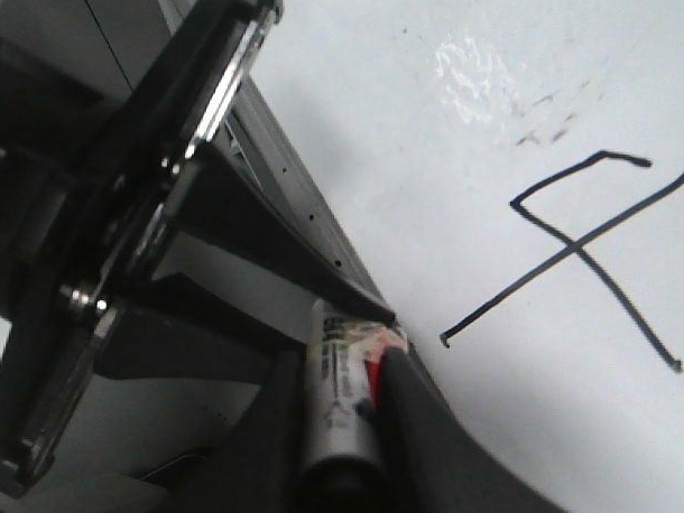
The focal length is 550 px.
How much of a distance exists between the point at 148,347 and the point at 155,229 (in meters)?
0.032

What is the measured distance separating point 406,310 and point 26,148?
16.8 centimetres

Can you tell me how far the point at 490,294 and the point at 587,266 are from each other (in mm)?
39

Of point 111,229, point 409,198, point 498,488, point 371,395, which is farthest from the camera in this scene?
point 409,198

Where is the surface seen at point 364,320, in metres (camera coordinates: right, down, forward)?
(0.007, 0.019, 0.160)

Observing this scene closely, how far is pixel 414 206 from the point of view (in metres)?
0.250

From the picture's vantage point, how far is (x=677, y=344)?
184 mm

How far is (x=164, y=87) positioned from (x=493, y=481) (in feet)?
0.391

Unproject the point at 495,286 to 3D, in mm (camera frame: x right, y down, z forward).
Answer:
(62, 12, 225)

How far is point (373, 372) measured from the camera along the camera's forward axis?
0.121 metres

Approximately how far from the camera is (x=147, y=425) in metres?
1.011

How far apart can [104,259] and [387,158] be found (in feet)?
0.491

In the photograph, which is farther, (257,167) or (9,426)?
(257,167)

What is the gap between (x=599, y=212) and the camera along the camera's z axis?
0.655 ft

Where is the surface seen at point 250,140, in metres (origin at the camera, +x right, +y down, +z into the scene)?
(-0.053, -0.068, 0.318)

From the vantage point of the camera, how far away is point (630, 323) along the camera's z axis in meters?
0.193

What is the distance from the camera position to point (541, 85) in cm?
21.3

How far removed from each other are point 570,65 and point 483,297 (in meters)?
0.095

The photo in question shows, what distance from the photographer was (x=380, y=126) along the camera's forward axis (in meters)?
0.263

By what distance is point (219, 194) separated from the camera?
14.3 centimetres

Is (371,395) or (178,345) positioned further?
(178,345)

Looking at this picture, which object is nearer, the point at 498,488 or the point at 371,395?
the point at 498,488

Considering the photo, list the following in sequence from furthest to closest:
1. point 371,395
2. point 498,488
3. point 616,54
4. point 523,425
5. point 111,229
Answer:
1. point 523,425
2. point 616,54
3. point 111,229
4. point 371,395
5. point 498,488
